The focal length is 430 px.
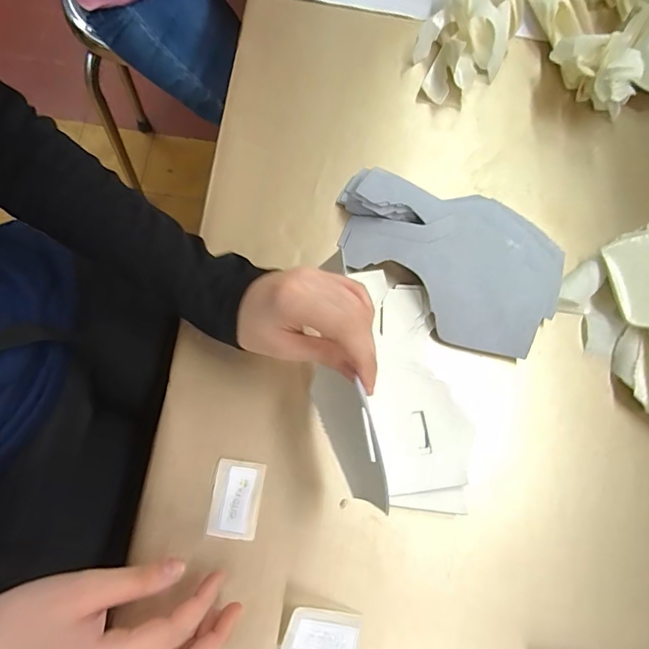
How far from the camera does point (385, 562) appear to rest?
0.331 m

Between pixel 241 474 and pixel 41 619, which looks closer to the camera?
pixel 41 619

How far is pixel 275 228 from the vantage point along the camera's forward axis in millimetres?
408

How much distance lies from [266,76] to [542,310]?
1.181 feet

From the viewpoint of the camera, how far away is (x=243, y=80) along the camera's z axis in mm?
448

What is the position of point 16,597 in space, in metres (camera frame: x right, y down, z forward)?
(-0.176, 0.156, 0.248)

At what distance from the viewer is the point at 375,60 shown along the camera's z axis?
0.467m

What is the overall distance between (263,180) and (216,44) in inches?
13.74

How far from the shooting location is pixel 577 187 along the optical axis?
1.426 feet

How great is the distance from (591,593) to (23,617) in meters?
0.391

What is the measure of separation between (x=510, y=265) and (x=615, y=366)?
135 mm

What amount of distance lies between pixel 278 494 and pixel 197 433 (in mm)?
80

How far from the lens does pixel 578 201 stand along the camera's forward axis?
431 millimetres

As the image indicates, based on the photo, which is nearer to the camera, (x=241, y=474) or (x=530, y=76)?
(x=241, y=474)

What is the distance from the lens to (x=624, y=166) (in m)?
0.451

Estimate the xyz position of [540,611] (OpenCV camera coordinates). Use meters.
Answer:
(0.166, 0.220, 0.332)

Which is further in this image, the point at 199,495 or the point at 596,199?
the point at 596,199

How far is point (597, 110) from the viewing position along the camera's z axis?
46.4 centimetres

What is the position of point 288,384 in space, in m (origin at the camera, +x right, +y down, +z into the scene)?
(-0.030, 0.050, 0.360)

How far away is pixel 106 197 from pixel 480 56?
40.3 centimetres

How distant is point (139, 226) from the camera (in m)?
0.327

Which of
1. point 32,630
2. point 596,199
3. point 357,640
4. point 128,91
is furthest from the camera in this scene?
point 128,91

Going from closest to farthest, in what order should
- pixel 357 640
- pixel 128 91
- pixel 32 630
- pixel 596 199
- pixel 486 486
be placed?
pixel 32 630, pixel 357 640, pixel 486 486, pixel 596 199, pixel 128 91
